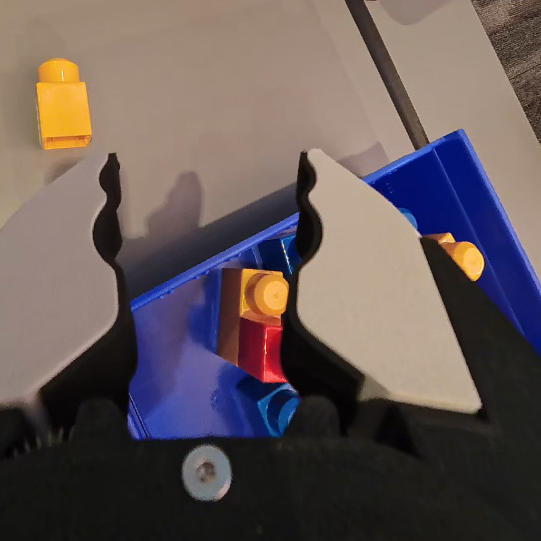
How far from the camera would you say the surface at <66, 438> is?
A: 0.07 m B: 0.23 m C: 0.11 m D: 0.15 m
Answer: A: 0.07 m
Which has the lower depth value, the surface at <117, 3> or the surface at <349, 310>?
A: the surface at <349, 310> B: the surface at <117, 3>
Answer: A: the surface at <349, 310>
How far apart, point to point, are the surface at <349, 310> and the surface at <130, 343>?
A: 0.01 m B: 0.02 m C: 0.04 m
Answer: C: 0.04 m
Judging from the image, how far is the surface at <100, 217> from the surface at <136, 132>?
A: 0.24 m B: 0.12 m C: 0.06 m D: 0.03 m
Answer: A: 0.24 m
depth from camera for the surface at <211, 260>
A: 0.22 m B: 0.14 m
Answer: A: 0.22 m
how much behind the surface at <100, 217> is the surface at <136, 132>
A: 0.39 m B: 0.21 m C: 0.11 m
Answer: B: 0.21 m
